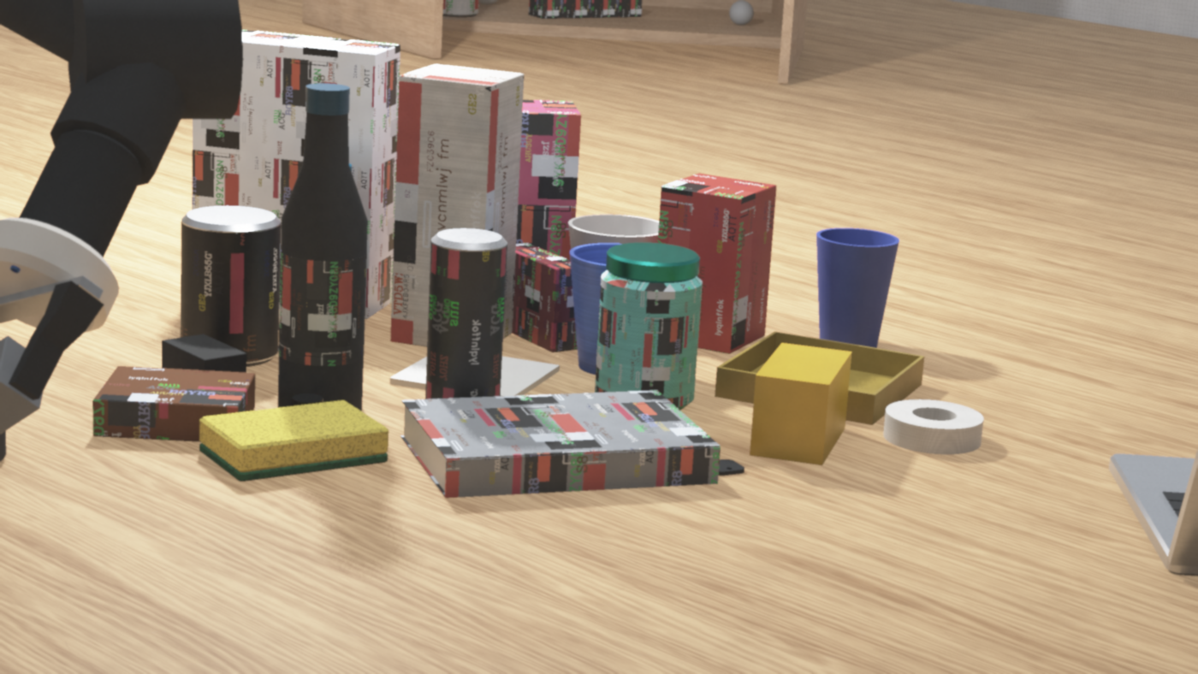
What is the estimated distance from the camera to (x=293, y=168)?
1.848m

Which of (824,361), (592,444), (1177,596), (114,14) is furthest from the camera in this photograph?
(824,361)

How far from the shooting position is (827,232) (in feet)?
6.133

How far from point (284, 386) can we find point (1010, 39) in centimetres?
248.4

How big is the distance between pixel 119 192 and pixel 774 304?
92.6 centimetres

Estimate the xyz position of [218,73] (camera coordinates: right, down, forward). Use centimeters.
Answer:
(-19.9, -13.8, 119.1)

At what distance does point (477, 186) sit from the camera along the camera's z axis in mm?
1747

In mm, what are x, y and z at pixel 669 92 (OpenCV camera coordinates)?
(96, -332, 3091)

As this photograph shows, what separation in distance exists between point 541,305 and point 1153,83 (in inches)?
74.55

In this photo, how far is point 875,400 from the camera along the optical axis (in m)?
1.656

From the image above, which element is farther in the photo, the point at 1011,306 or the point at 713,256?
the point at 1011,306

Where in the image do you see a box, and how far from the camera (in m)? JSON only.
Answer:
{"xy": [452, 177], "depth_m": 1.752}

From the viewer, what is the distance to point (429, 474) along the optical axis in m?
1.493

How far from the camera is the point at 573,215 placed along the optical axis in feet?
6.253

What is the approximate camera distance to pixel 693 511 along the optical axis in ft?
4.772

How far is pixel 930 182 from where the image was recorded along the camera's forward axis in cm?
257.4

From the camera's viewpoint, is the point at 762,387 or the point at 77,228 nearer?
the point at 77,228

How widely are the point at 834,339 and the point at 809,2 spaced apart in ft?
7.994

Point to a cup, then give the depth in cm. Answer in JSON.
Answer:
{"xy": [853, 283], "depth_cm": 182.8}
